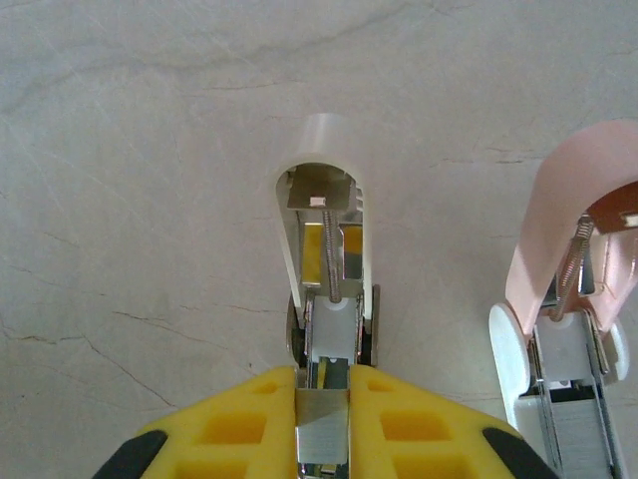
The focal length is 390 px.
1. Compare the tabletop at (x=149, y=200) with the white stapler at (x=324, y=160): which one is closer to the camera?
white stapler
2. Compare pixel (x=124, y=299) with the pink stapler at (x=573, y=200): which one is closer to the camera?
pink stapler at (x=573, y=200)
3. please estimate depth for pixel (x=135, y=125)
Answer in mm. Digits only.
166
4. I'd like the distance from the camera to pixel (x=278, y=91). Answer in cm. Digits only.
15.8
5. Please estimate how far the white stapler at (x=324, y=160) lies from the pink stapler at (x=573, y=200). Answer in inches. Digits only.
1.8
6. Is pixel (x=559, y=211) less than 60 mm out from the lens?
Nope.
